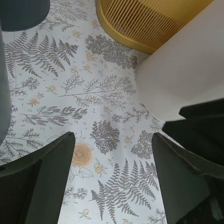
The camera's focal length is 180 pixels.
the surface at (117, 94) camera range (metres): 0.383
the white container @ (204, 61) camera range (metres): 0.276
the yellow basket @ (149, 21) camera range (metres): 0.383
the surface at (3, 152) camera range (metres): 0.266
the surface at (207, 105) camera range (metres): 0.243
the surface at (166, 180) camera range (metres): 0.110
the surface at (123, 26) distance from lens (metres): 0.402
